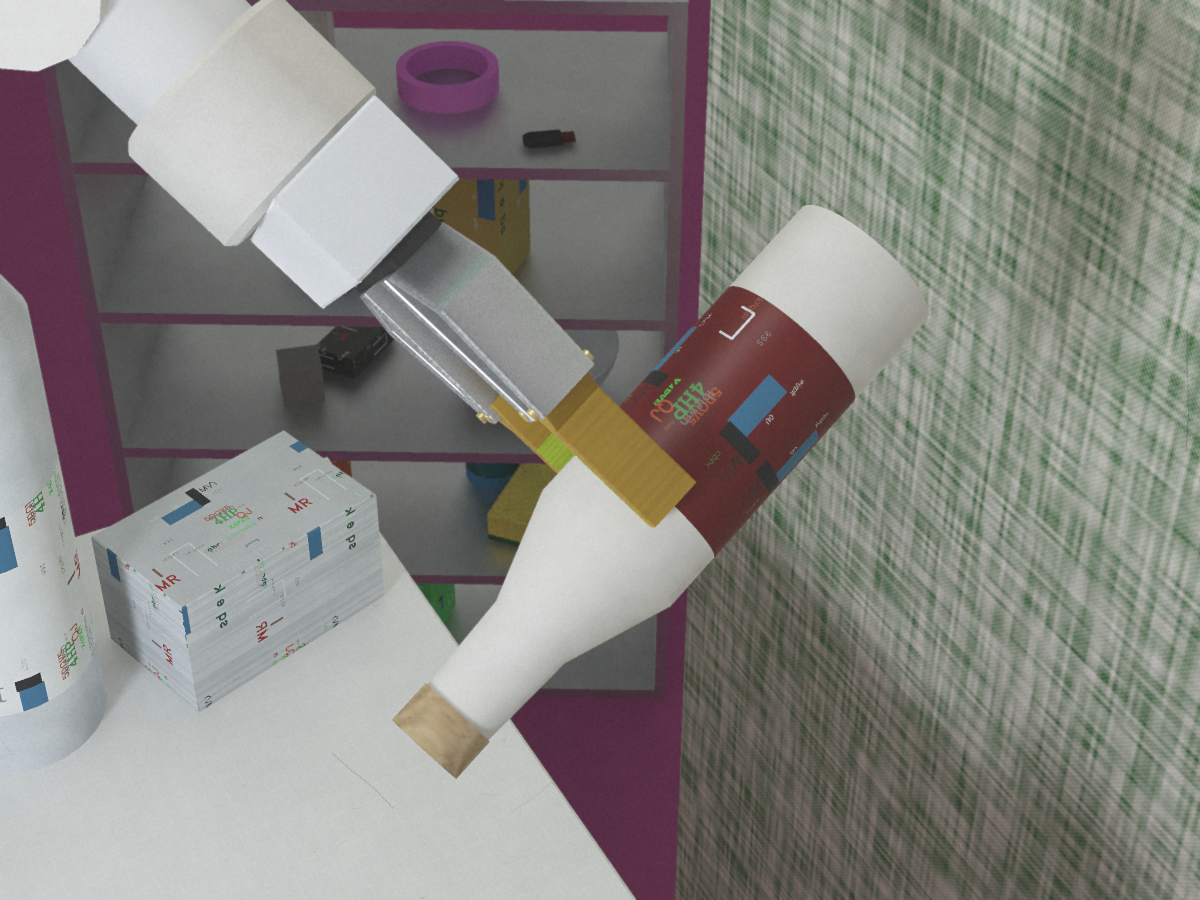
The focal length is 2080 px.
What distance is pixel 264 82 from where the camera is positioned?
663mm

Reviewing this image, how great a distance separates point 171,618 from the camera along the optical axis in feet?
3.294

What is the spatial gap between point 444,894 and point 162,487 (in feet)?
4.370

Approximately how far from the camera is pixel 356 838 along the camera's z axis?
97.2 cm

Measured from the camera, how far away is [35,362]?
0.905 metres

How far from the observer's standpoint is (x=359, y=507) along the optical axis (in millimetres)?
1053

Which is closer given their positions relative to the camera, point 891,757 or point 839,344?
point 839,344

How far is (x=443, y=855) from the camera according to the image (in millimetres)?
964

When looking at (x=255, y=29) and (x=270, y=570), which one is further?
(x=270, y=570)

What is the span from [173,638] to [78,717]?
59 millimetres

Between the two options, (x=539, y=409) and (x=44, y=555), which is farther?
(x=44, y=555)

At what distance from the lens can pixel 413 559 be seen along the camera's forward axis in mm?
2147

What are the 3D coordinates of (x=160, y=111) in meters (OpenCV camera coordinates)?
(-0.140, -0.108, 0.663)

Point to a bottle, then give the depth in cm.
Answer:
(718, 432), 70.3 cm

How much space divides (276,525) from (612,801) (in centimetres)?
114.1

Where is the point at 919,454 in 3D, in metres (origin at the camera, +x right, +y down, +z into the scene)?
(0.169, 0.002, 1.104)

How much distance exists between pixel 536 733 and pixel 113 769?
1207 mm

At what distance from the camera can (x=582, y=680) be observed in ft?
7.339
